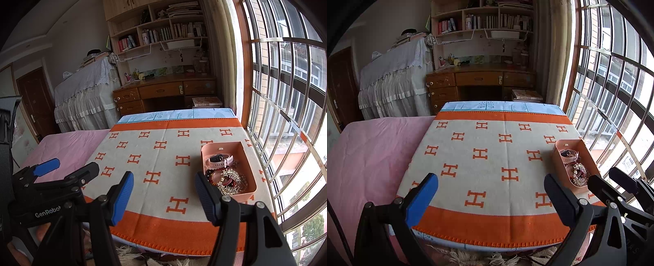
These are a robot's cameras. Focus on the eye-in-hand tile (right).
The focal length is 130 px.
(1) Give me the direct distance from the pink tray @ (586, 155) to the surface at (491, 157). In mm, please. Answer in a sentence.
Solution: A string stretched from the pink tray @ (586, 155) to the surface at (491, 157) would measure 330mm.
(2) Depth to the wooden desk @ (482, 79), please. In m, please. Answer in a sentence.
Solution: The wooden desk @ (482, 79) has a depth from the camera of 1.178m.
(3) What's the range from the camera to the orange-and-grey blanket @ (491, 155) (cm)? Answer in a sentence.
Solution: The orange-and-grey blanket @ (491, 155) appears at a camera distance of 39.0cm.
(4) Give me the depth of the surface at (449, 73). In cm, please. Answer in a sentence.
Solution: In camera coordinates, the surface at (449, 73) has a depth of 113.6cm.
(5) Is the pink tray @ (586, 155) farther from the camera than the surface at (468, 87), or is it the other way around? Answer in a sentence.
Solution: Of the pink tray @ (586, 155) and the surface at (468, 87), the one with the larger depth is the surface at (468, 87).
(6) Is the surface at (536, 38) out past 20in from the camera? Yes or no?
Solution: yes
